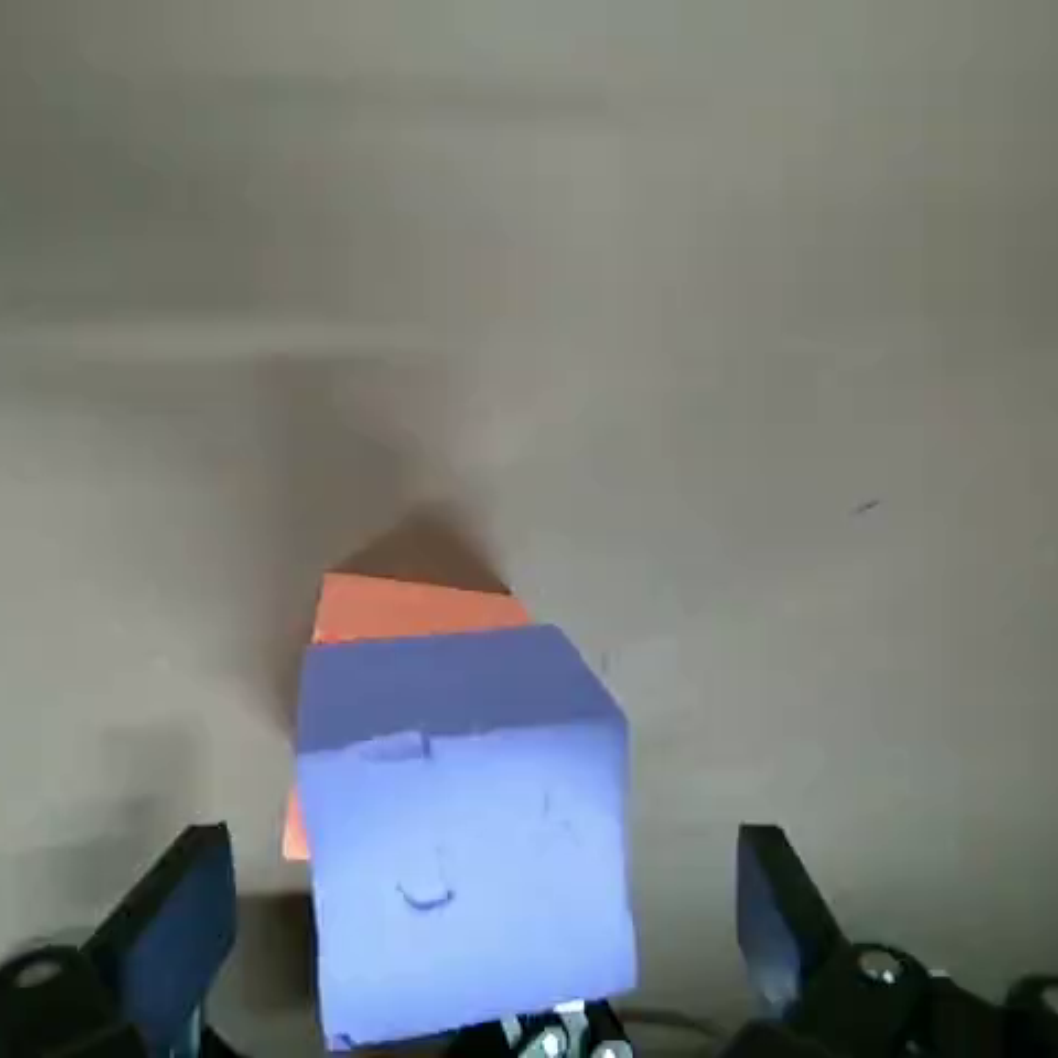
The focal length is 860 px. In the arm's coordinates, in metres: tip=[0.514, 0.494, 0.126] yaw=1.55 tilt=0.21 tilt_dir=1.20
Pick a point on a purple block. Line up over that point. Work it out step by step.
Purple block: pixel (463, 759)
Going straight down, the gripper lands at: (491, 831)
Error right in the picture ≈ -0.005 m
Error up in the picture ≈ 0.019 m
Picture right, in the arm's axes = (cos(yaw), sin(yaw)) = (cos(1.55), sin(1.55)) = (0.021, 1.000)
Picture up, in the arm's axes = (-sin(yaw), cos(yaw)) = (-1.000, 0.021)
Move = error right × picture right + error up × picture up = -0.005 × (0.021, 1.000) + 0.019 × (-1.000, 0.021) = (-0.019, -0.005) m
New position = tip + move = (0.514, 0.494) + (-0.019, -0.005) = (0.495, 0.489) m
Distance to move = √((-0.019)² + (-0.005)²) = 0.01965 m
Lined up already (within 0.02 m)? 0.01965 < 0.02, so yes
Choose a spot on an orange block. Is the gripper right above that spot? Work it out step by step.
Orange block: pixel (362, 607)
Going straight down, the gripper lands at: (491, 831)
Error right in the picture ≈ -0.022 m
Error up in the picture ≈ 0.016 m
Picture right, in the arm's axes = (cos(yaw), sin(yaw)) = (cos(1.55), sin(1.55)) = (0.021, 1.000)
Picture up, in the arm's axes = (-sin(yaw), cos(yaw)) = (-1.000, 0.021)
Move = error right × picture right + error up × picture up = -0.022 × (0.021, 1.000) + 0.016 × (-1.000, 0.021) = (-0.016, -0.022) m
New position = tip + move = (0.514, 0.494) + (-0.016, -0.022) = (0.498, 0.472) m
Distance to move = √((-0.016)² + (-0.022)²) = 0.027 m
Lined up (within 0.02 m)? 0.027 ≥ 0.02, so no
